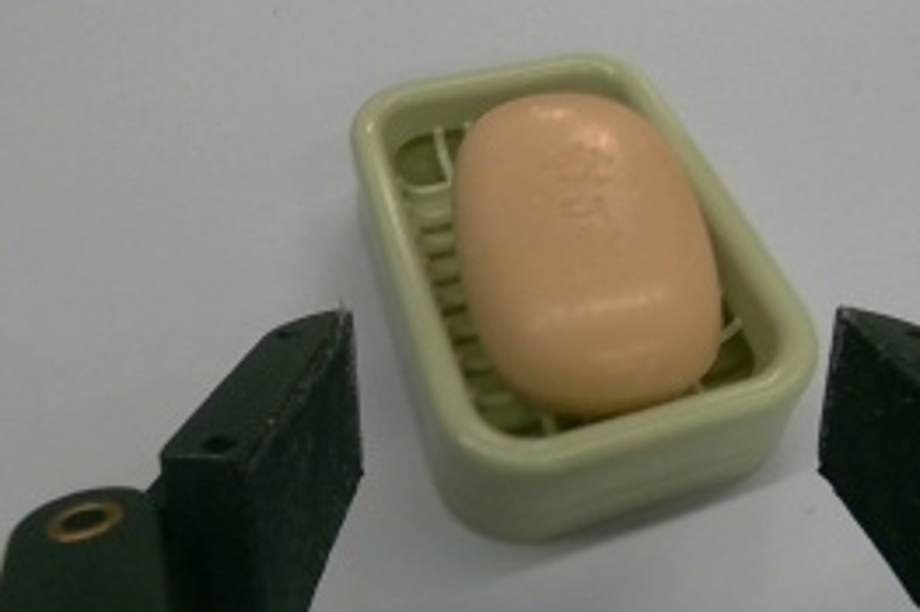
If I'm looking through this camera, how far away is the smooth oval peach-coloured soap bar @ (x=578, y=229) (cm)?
16.4 cm
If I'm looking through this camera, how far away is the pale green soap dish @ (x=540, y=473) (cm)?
14.5 cm
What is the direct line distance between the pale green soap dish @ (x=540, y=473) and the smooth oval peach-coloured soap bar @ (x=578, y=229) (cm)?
5.3 cm
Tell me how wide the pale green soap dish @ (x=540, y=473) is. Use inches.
3.4 in
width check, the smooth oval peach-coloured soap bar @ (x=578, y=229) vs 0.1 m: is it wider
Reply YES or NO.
NO
